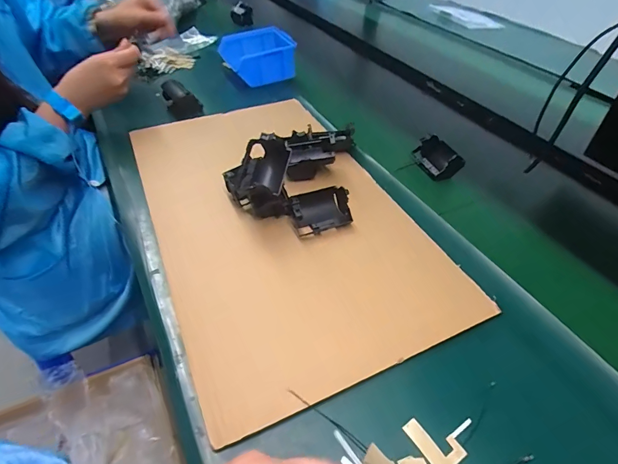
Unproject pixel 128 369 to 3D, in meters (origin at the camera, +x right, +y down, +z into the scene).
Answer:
(-0.392, 0.298, 0.796)

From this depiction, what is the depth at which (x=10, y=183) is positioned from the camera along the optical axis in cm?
51.1

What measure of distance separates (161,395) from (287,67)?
0.755 meters

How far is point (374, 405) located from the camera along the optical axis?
0.310m

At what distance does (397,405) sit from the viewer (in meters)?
0.312

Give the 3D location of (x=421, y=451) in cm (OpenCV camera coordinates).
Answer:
(8.8, 17.1, 28.6)

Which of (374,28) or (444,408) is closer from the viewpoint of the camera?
(444,408)

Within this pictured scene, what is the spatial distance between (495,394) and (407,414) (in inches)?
3.26

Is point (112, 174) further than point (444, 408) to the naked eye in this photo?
Yes

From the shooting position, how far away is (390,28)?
1.336 m

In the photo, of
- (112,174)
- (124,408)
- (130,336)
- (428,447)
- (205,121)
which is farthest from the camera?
(130,336)

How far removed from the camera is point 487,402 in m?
0.316

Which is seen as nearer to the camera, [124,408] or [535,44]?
[124,408]

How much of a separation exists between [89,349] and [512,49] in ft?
5.175

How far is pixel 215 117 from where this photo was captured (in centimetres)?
63.7

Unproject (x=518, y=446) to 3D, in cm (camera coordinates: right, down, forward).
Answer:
(16.6, 17.0, 29.2)

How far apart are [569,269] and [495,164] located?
0.637ft

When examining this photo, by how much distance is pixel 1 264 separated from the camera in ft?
1.974

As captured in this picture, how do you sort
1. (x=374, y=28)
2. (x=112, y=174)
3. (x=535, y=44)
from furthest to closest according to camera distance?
(x=374, y=28), (x=535, y=44), (x=112, y=174)

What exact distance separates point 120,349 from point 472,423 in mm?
1011

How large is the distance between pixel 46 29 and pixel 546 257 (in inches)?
38.98

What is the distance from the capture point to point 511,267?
59.7 centimetres

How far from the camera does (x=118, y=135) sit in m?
0.601
